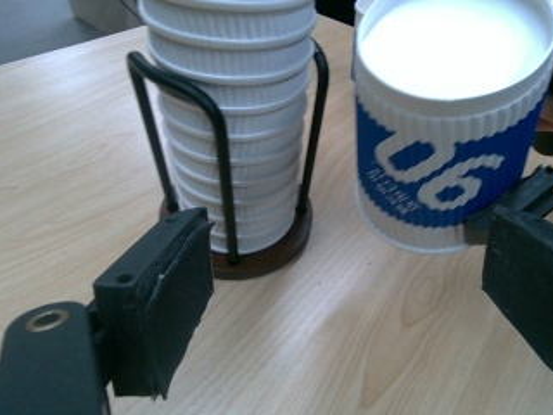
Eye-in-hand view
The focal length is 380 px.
> Estimate how far from the lens point (258, 80) is.
6.3 in.
> Estimate how far from the lens point (234, 51) is.
6.0 in.
> Estimate how far from the lens point (484, 365) is.
8.2 in.
> Estimate how far from the lens point (515, 287) is.
3.0 in.
> Estimate how far from the lens point (239, 108) is.
6.6 in.
